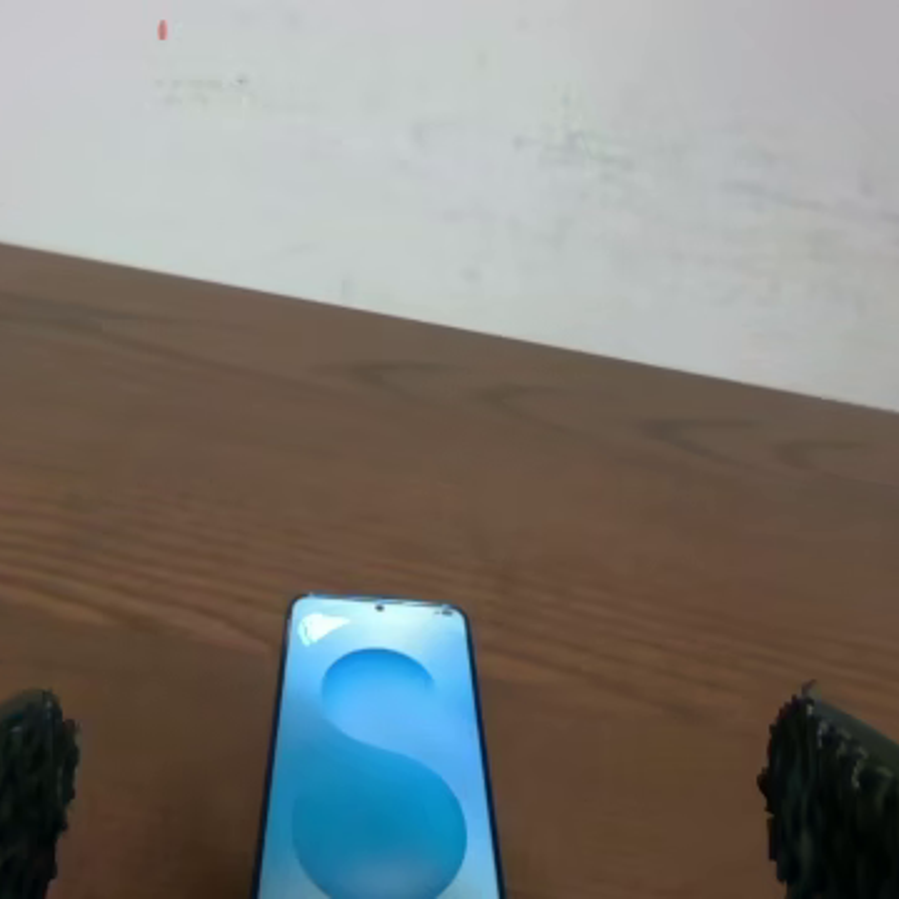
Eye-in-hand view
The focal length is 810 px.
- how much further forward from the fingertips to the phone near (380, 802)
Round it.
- Approximately 12 centimetres
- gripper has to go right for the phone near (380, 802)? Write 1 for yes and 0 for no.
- 0
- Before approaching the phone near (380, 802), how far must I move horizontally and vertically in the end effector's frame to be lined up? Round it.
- 1 centimetre to the left, 15 centimetres down
